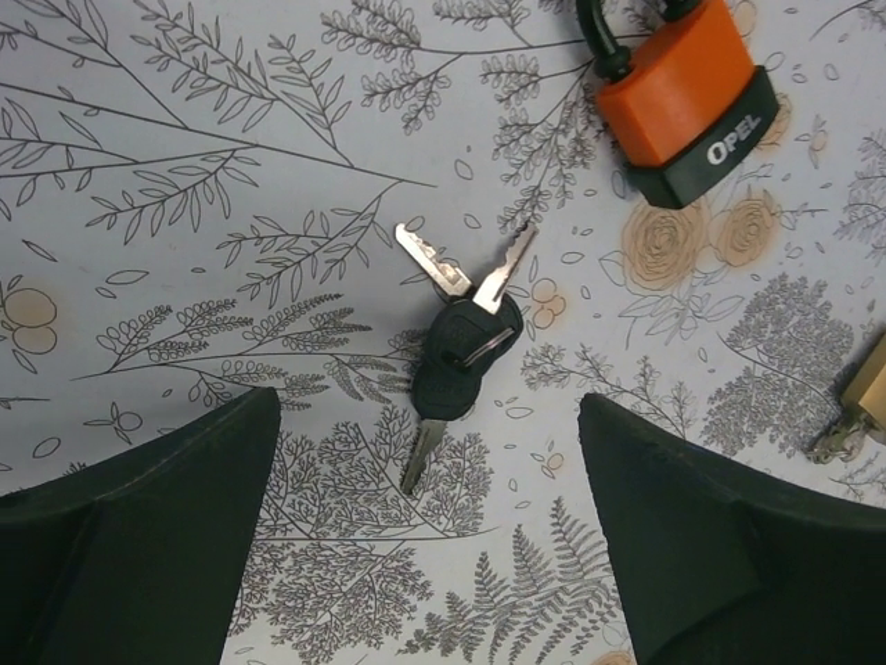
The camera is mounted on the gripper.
Suppose an object were set at the exact midpoint of the padlock located at (687,104) and the key located at (863,423). Would it show up right of the padlock located at (687,104) in the image? Yes
With a horizontal ruler's zero at the left edge of the photo, which has the smaller reading, the key located at (863,423) or the padlock located at (687,104)? The padlock
In OpenGL-style texture coordinates with v = 0 at the bottom of the image, which has the greater v, the padlock located at (687,104) or the key located at (863,423)? The padlock
